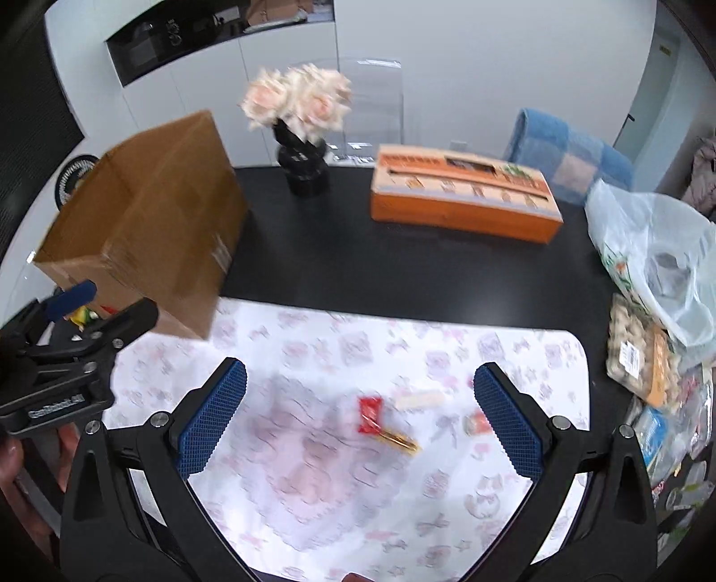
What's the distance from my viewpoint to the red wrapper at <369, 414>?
29.9 cm
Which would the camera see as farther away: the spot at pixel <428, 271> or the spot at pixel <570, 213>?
the spot at pixel <570, 213>
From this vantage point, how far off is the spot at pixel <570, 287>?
38.2 cm
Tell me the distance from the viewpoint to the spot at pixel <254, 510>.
24.4 cm
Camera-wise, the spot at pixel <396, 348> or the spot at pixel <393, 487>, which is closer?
the spot at pixel <393, 487>
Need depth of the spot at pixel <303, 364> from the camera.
34.5 cm
